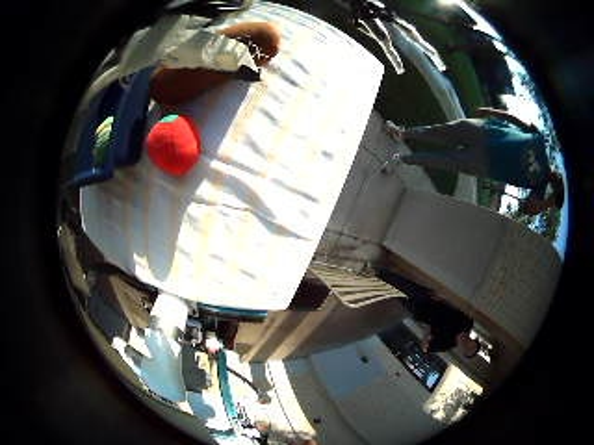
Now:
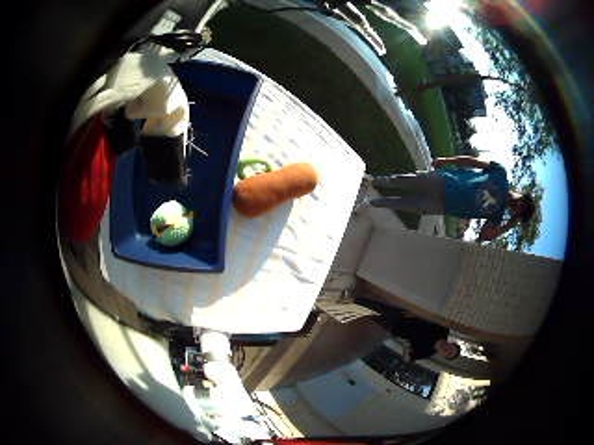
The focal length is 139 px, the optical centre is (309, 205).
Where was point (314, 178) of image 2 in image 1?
[267, 30]
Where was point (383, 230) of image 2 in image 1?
[415, 194]
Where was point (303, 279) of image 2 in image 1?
[276, 225]
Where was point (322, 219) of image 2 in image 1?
[308, 119]
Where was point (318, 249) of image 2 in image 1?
[305, 174]
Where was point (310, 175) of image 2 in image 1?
[259, 25]
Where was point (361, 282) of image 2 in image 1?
[386, 254]
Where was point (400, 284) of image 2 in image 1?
[430, 260]
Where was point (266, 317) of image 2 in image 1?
[222, 285]
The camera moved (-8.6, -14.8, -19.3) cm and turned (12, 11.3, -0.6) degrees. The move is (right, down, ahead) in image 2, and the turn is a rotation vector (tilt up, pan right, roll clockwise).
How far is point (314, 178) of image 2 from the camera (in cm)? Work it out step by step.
In image 1: (267, 30)
Lens distortion: too large to triangulate
Depth by eye ≈ 31.8 cm
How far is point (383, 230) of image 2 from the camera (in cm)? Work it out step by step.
In image 1: (415, 194)
Lens distortion: too large to triangulate
Depth by eye ≈ 174.0 cm
